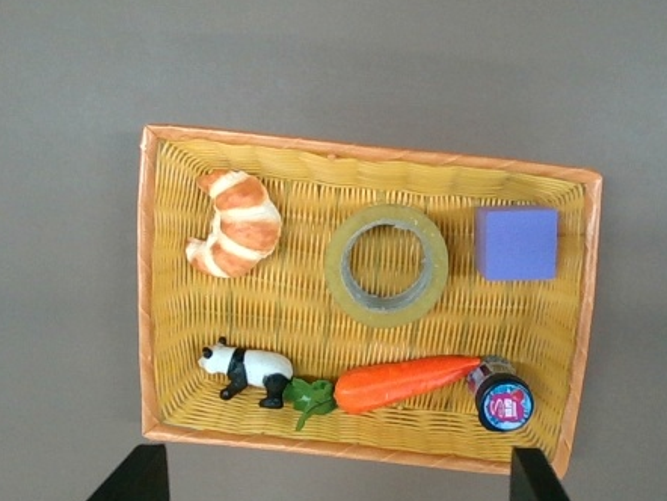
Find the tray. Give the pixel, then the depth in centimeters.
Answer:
[343, 447], 53.4 centimeters

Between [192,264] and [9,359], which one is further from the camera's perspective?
[9,359]

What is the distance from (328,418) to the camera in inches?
22.20

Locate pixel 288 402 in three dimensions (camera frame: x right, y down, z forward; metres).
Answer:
(-0.043, 0.148, 0.573)

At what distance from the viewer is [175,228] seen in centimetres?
55.2

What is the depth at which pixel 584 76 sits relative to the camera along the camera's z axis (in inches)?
20.91

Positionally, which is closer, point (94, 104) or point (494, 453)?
point (494, 453)

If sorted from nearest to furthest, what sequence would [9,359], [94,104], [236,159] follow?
[236,159], [94,104], [9,359]

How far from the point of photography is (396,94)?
0.548 meters

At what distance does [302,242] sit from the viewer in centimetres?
57.1

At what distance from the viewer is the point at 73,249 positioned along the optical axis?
0.593 metres

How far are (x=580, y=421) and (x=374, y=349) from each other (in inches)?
8.83

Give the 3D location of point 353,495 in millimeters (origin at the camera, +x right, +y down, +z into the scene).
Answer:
(22, 257, 607)

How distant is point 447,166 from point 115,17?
0.338 m

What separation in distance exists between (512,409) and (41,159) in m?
0.497

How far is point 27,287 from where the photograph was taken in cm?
60.2

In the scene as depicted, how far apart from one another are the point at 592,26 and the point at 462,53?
122mm

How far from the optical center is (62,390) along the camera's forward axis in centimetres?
61.5
